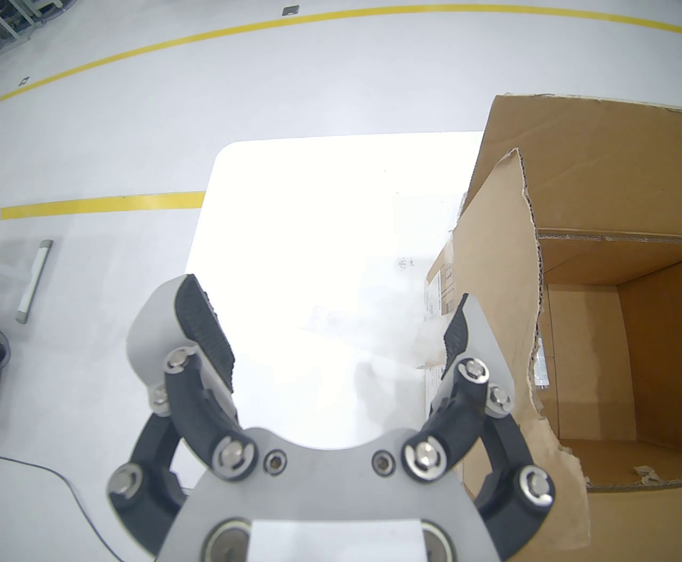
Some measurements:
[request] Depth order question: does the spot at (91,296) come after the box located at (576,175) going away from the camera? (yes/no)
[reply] yes
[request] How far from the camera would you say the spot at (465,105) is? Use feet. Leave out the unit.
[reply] 4.1
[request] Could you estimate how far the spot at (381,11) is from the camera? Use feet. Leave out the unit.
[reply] 5.0
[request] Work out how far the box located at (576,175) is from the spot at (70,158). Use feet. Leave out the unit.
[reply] 8.0
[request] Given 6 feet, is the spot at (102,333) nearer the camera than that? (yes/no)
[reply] yes
